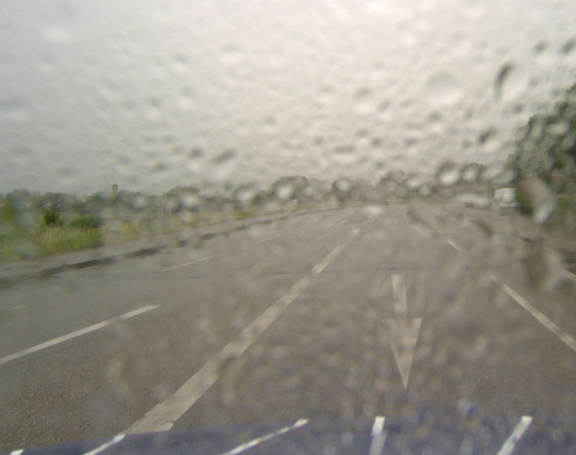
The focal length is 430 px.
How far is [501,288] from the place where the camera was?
6.85m

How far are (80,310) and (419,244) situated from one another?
9.26 metres

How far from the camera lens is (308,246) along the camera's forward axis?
14.9 m

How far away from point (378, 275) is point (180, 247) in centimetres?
1089

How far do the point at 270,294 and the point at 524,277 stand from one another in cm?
468

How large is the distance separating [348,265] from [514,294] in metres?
4.39

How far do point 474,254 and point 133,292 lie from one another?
7.79m

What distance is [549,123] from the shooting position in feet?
125

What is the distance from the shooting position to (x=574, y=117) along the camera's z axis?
98.7 ft

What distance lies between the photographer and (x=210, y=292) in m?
8.83

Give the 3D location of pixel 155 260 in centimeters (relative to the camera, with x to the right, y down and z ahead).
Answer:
(-383, 96, 1478)

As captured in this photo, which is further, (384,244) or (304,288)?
(384,244)

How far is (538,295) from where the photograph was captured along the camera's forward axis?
6186mm

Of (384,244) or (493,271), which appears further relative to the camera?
(384,244)

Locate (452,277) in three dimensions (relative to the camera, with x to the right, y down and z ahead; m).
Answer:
(3.24, 0.99, 8.03)

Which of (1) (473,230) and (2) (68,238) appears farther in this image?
(2) (68,238)

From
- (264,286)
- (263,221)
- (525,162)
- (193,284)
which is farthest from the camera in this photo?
(525,162)

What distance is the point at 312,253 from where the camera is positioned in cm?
1320

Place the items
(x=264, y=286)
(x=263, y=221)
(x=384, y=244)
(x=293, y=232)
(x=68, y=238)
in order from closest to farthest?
(x=264, y=286), (x=384, y=244), (x=68, y=238), (x=293, y=232), (x=263, y=221)

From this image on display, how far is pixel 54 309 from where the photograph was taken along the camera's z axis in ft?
28.0

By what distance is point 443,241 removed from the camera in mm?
14124

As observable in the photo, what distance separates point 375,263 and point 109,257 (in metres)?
8.94

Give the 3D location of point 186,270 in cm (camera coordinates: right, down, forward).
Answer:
(-234, 105, 1183)
